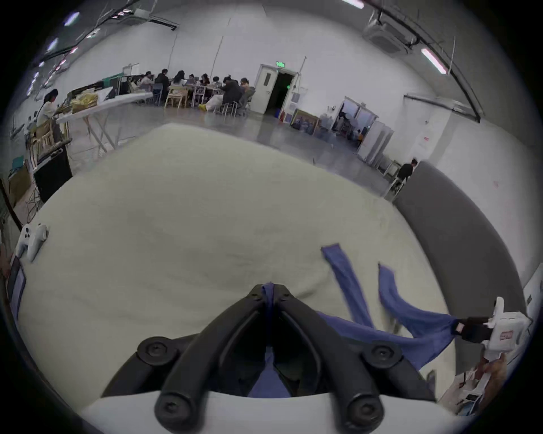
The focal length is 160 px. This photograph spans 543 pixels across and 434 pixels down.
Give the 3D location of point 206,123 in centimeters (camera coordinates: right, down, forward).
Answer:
(-138.1, -201.0, 286.0)

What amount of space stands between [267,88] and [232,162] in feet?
21.742

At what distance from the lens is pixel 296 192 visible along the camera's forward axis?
2.260ft

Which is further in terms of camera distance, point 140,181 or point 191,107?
point 191,107

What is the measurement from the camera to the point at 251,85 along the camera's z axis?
5026 millimetres

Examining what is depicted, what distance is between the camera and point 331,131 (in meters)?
5.289

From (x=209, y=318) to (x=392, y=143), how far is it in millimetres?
8713

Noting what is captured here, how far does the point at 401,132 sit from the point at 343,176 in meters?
5.957

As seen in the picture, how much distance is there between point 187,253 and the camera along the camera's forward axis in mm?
333

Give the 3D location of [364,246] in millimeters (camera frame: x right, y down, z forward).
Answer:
(372, 116, 569)

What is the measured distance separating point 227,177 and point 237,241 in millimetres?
312

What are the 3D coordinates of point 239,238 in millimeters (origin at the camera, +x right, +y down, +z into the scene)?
(-85, 55, 416)

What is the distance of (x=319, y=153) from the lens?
3634 millimetres

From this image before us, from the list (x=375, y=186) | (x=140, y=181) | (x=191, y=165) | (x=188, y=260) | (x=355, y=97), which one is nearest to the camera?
(x=188, y=260)

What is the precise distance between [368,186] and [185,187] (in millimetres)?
3758

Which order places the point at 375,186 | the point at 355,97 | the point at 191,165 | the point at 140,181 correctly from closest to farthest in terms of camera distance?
the point at 140,181 → the point at 191,165 → the point at 375,186 → the point at 355,97

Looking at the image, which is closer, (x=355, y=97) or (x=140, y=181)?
(x=140, y=181)

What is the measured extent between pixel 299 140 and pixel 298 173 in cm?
387.4

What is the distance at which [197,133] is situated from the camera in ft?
2.904

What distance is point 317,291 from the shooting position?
0.368 m

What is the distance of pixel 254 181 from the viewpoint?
2.118 ft

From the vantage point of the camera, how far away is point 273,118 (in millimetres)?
5823

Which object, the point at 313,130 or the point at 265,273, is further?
the point at 313,130
